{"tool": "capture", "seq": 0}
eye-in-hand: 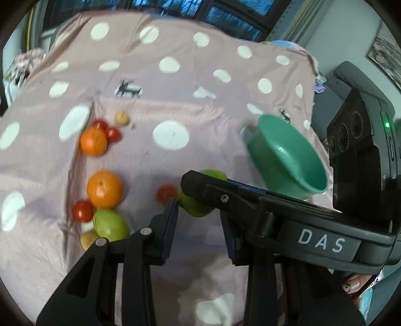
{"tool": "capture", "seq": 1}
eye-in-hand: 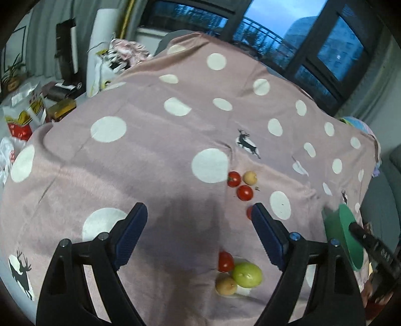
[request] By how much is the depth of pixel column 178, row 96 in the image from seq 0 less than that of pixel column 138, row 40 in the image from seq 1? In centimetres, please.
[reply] 39.9
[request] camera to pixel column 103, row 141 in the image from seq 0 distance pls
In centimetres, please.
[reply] 18.1
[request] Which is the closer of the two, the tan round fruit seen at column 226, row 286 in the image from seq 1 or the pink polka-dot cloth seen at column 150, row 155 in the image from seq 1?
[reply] tan round fruit
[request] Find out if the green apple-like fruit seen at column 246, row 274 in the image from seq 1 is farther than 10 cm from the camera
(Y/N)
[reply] Y
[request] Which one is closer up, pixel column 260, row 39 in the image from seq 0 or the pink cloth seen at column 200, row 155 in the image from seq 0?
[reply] pink cloth seen at column 200, row 155 in the image from seq 0
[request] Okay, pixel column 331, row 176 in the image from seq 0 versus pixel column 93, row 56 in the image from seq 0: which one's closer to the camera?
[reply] pixel column 93, row 56 in the image from seq 0
